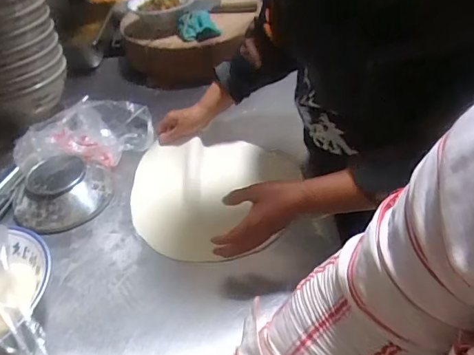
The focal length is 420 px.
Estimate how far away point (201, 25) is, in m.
1.062
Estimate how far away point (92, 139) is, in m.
0.877
